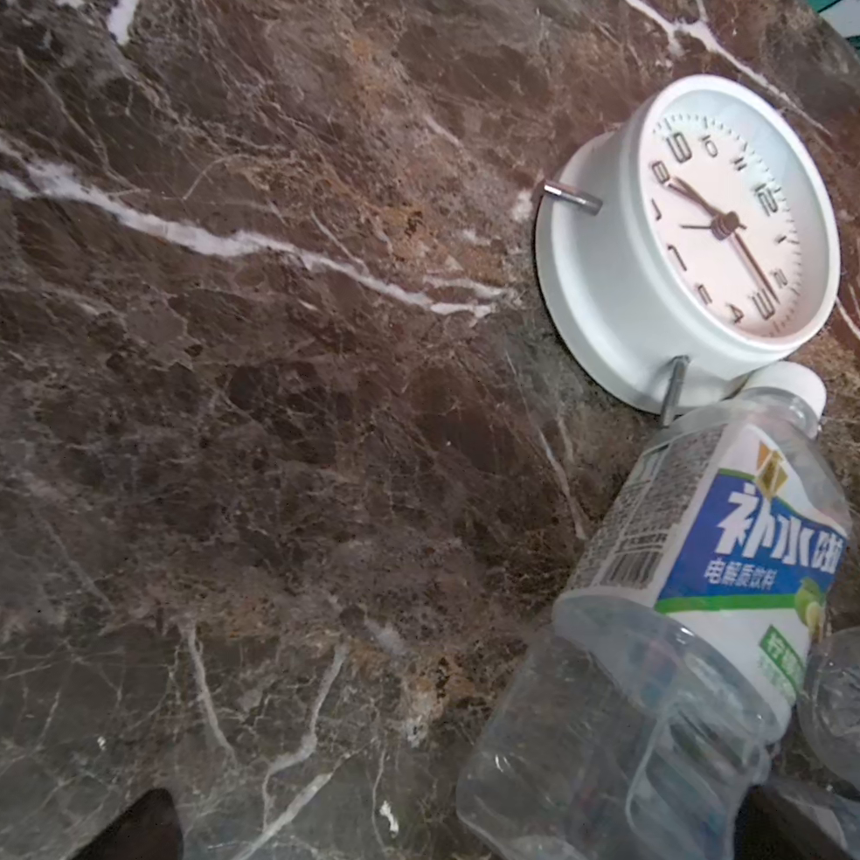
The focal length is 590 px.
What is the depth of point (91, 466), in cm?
16.3
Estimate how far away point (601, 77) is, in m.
0.273
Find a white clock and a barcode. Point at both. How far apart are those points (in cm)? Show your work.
White clock: pixel (688, 232), depth ≈ 21.5 cm
Barcode: pixel (635, 563), depth ≈ 18.1 cm
Offset across the image ≈ 11.2 cm
Depth offset = 21.5 − 18.1 = 3.4 cm
Total distance = √(offset across the image² + depth offset²) = √(11.2² + 3.4²) = 11.7 cm
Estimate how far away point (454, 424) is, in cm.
21.2
